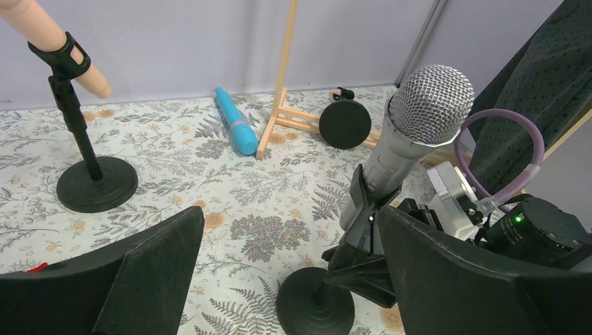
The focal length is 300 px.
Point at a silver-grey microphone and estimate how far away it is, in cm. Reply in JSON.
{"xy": [428, 106], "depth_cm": 17.5}
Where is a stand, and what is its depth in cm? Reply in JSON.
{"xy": [97, 183], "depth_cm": 46.6}
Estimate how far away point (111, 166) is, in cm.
49.8
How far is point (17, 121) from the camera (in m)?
0.549
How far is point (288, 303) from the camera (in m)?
0.401
